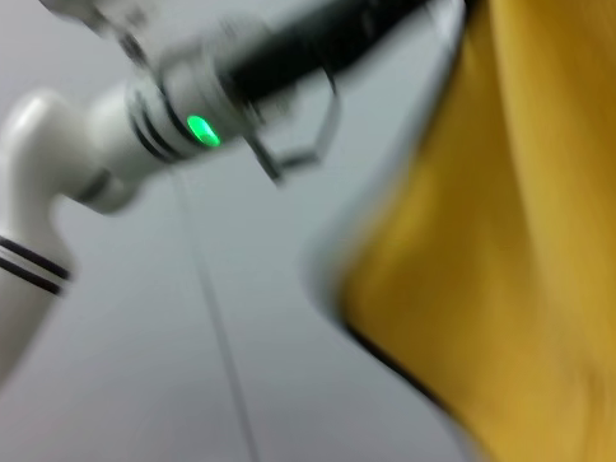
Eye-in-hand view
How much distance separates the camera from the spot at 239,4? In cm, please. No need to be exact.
It's roughly 93 cm from the lens.
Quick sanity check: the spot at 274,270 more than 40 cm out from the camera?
Yep
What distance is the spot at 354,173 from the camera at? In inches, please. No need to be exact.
Close to 36 in.
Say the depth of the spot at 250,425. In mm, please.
The camera is 817 mm from the spot at 250,425.
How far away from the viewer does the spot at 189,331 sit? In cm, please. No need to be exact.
82 cm, roughly.
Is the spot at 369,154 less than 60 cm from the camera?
Nope
